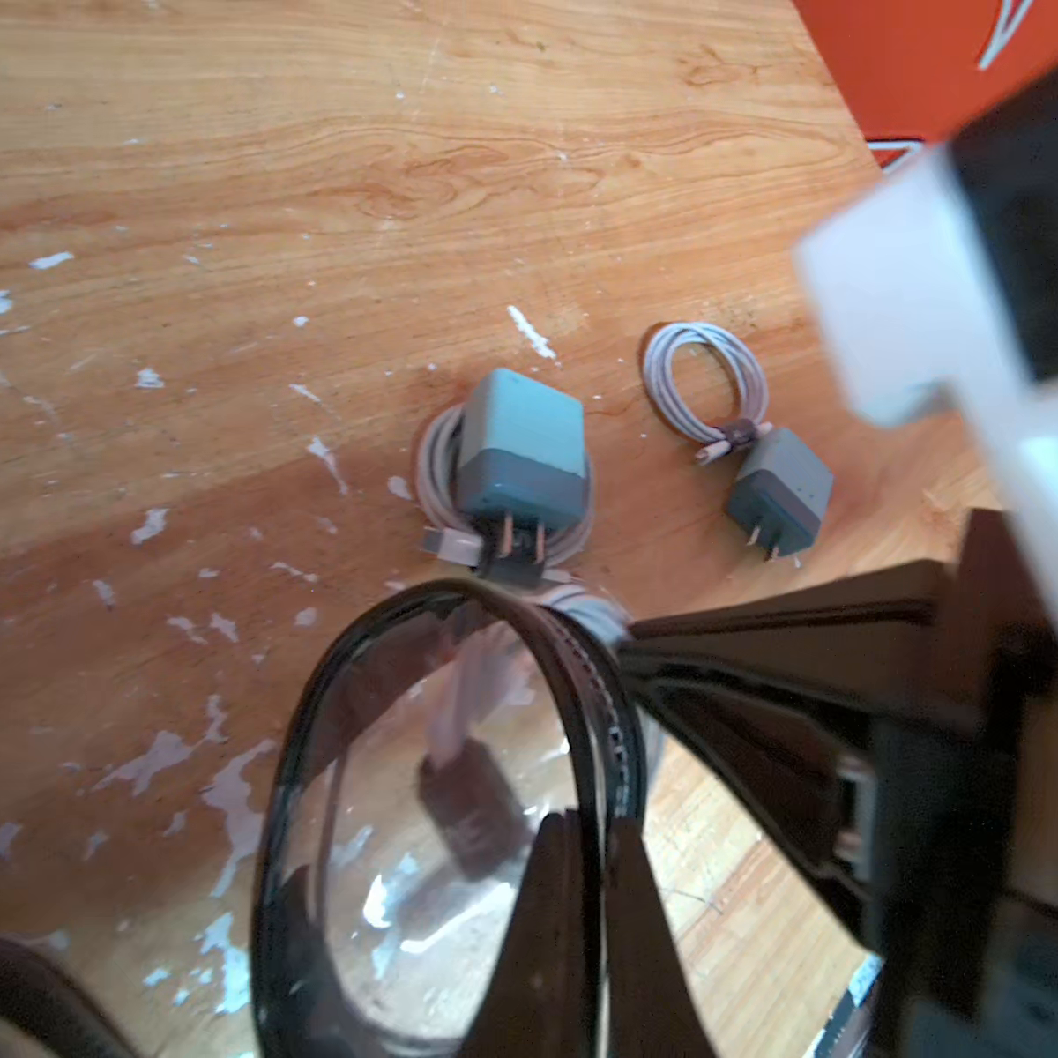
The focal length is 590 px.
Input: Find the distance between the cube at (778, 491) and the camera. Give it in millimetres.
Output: Roughly 272 millimetres.
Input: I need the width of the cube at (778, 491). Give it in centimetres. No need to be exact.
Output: roughly 5 centimetres
